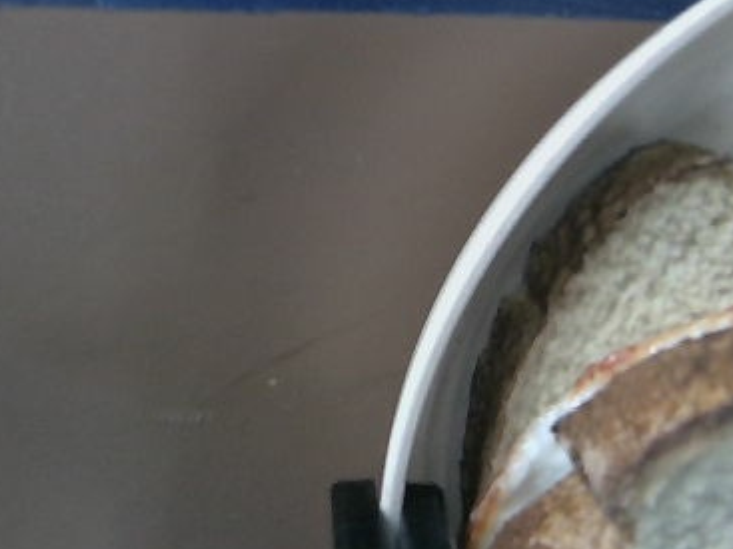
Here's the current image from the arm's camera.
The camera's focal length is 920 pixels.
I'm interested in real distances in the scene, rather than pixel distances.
<question>distance from the spot at pixel column 174, row 68 to the spot at pixel column 500, row 478? Round it. Spell it out.</question>
<answer>Eight centimetres.</answer>
<question>Find the depth of the spot at pixel column 632, row 222. Round it. Spell it out.</question>
<answer>Sixteen centimetres.</answer>
<question>What's the distance to the spot at pixel column 174, row 68 from the camera position? Round it. Spell it out.</question>
<answer>Fourteen centimetres.</answer>
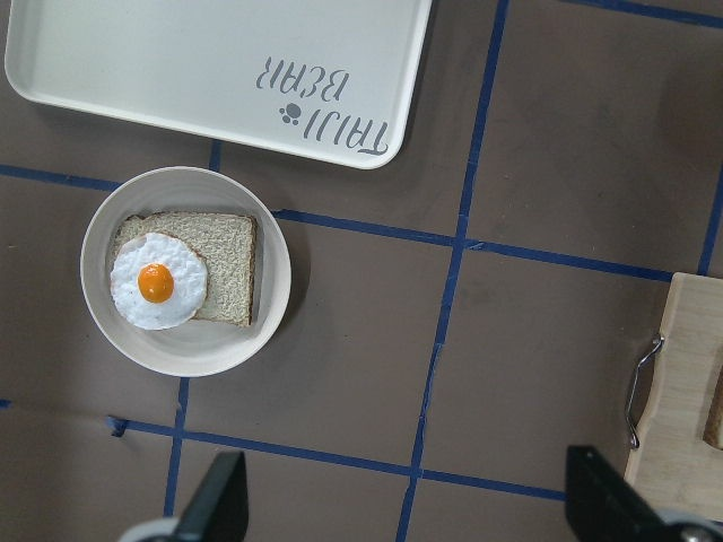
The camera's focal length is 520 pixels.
<question>distance from the spot at pixel column 438, row 391 to the spot at pixel column 409, row 437? Round it. Spell it out.</question>
<answer>Six centimetres.</answer>
<question>Find the depth of the spot at pixel column 154, row 363. Round it. Spell it out.</question>
<answer>Fifty centimetres.</answer>
<question>What's the distance to the spot at pixel column 333, row 194 from the camera position? Round it. Spell it out.</question>
<answer>Fifty centimetres.</answer>
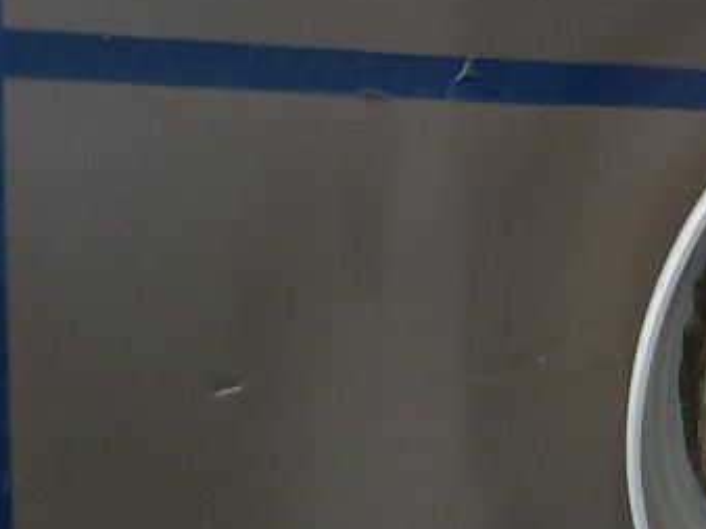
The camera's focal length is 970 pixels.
<question>distance from the spot at pixel column 565, row 235 to the spot at pixel column 487, row 291? Round it. Spell it out.</question>
<answer>Two centimetres.</answer>
<question>Find the depth of the spot at pixel column 565, row 235. Round it. Spell it out.</question>
<answer>Twenty-one centimetres.</answer>
<question>What's the distance to the spot at pixel column 565, row 431 from the camera position? Round it. Spell it out.</question>
<answer>Twenty-two centimetres.</answer>
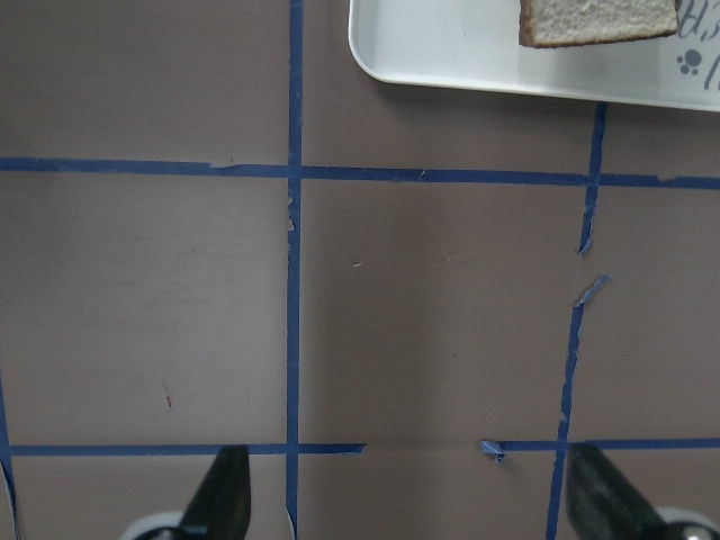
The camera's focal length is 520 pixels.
<question>distance from the spot at pixel column 252, row 334 to the spot at pixel column 475, row 168? Round it. Spell it out.</question>
<answer>Twenty-four centimetres.</answer>
<question>Find the depth of the spot at pixel column 252, row 334. Round it. Spell it out.</question>
<answer>Forty-six centimetres.</answer>
<question>What's the distance to the spot at pixel column 468, row 321 from the camera position? Round it. Spell it out.</question>
<answer>Forty-seven centimetres.</answer>
